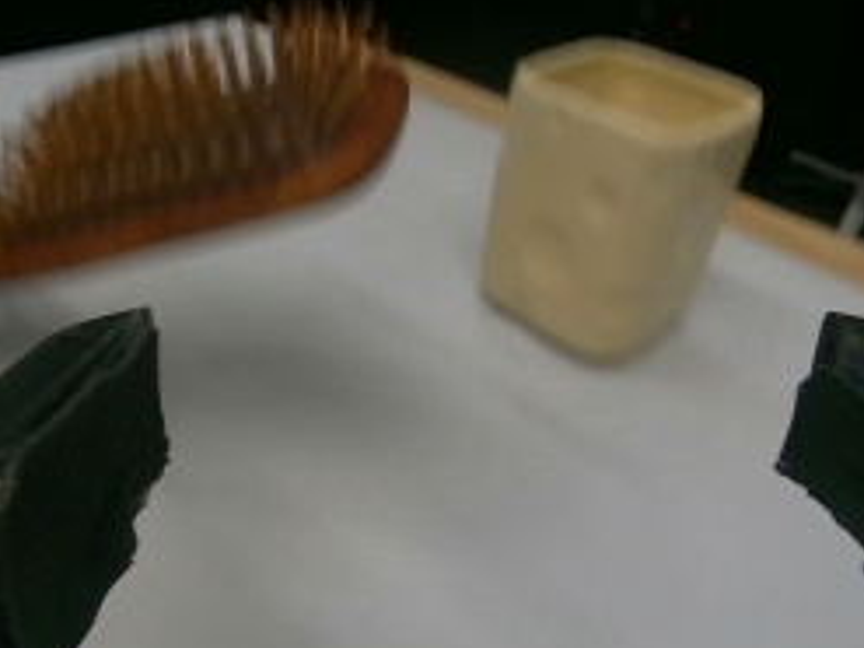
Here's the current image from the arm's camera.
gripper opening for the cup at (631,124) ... 94 millimeters
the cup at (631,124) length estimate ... 135 millimeters
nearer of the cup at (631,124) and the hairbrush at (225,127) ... The hairbrush
